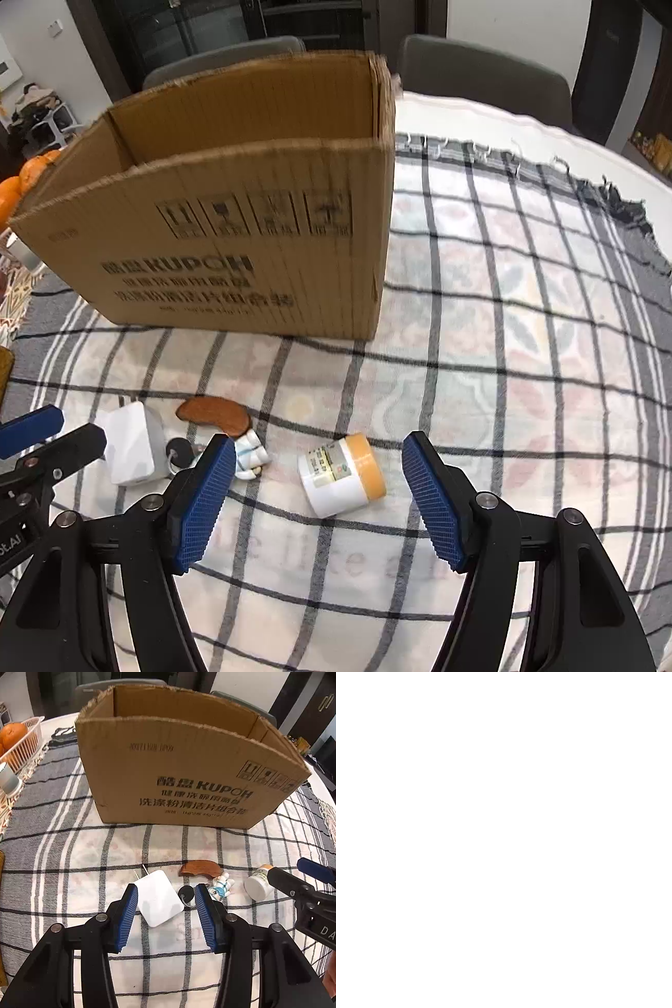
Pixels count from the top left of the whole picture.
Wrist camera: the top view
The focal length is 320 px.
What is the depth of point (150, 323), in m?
0.234
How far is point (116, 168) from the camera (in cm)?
20.8
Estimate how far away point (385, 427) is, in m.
0.198
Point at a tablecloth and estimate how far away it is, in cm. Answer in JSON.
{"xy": [519, 362], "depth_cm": 20.2}
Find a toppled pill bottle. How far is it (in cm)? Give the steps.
Position in the image: (339, 482)
Endpoints: (304, 490), (378, 463)
Span in pixels = sqrt((378 - 304)**2 + (490 - 463)**2) = 79 px
Actual span ~ 3.9 cm
Distance from the camera = focal length * actual span / span in pixels = 320 * 3.9 / 79 = 15.8 cm
